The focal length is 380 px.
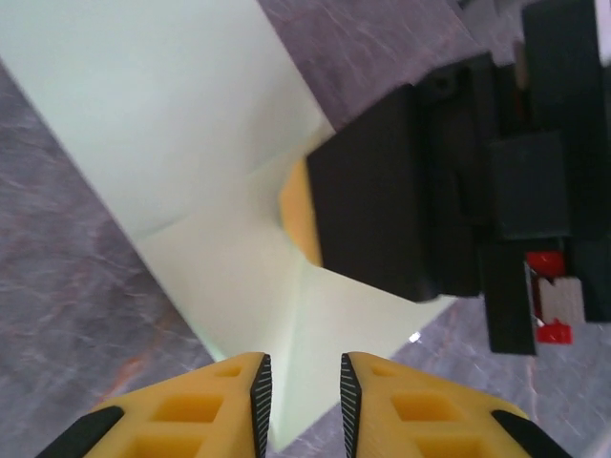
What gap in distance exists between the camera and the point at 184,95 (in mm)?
145

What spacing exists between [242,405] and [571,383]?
232mm

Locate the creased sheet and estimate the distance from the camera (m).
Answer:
(191,123), 0.145 m

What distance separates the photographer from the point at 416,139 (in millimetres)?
96

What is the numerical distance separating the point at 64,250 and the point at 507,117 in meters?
0.139

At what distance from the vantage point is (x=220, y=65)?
15.1cm

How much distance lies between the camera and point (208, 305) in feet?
0.473

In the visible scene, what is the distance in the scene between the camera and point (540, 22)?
0.208ft

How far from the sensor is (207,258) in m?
0.145

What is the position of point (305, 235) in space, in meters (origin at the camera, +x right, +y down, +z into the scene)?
(0.002, 0.002, 0.124)

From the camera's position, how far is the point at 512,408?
2.51 inches

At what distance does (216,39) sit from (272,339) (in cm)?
12.3

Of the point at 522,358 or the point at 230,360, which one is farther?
the point at 522,358

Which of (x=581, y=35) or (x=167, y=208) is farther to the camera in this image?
(x=167, y=208)

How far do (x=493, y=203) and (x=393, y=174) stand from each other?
0.105 ft

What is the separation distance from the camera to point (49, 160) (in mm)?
127

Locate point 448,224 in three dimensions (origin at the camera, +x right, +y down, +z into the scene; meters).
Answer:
(0.039, -0.001, 0.098)

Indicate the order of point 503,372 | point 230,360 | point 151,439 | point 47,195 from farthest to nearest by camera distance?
point 503,372 > point 47,195 > point 230,360 > point 151,439
